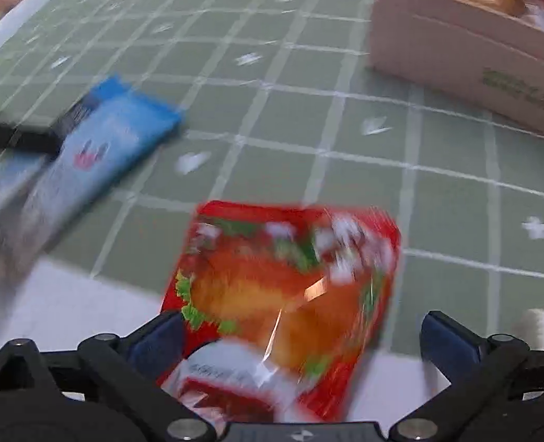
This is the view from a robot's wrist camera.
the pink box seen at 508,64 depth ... 18 cm.
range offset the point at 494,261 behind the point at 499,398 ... 10 cm.
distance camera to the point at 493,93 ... 20 cm.
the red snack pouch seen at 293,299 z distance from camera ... 13 cm.
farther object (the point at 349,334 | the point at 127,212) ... The point at 127,212.
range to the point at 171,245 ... 19 cm.
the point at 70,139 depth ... 21 cm.
